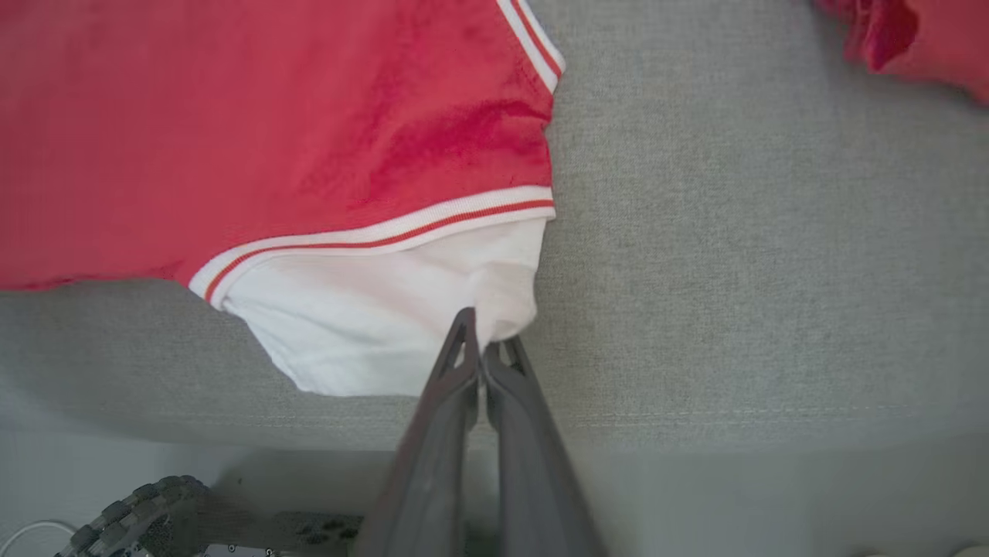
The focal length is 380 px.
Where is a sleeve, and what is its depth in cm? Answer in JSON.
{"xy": [372, 324], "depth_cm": 15.3}
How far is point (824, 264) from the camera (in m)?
0.172
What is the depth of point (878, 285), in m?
0.170
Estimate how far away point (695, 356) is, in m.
0.179
